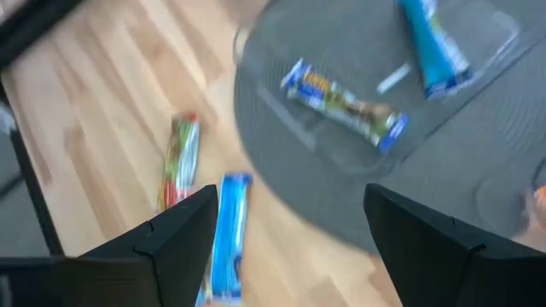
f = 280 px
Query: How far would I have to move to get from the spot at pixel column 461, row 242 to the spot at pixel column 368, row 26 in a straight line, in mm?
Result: 313
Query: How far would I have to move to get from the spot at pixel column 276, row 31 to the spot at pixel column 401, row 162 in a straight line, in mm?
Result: 215
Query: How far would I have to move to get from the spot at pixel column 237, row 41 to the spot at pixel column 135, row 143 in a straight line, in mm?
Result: 191
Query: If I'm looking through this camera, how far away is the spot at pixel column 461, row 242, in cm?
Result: 6.1
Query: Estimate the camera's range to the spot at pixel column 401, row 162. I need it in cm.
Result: 28.0
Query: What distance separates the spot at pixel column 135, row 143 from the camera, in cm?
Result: 37.0
